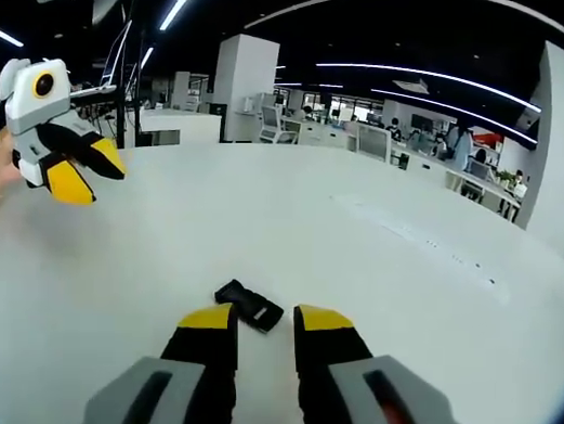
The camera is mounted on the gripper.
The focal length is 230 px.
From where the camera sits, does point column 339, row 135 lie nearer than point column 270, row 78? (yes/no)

yes

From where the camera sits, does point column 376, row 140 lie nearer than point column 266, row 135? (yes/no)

yes

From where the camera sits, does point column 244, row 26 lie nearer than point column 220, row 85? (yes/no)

yes

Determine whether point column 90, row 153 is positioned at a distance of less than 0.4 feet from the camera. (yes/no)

no

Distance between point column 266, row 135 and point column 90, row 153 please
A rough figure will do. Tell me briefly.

My estimate is 10 feet.

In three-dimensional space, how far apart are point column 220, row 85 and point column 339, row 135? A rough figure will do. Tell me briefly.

9 feet

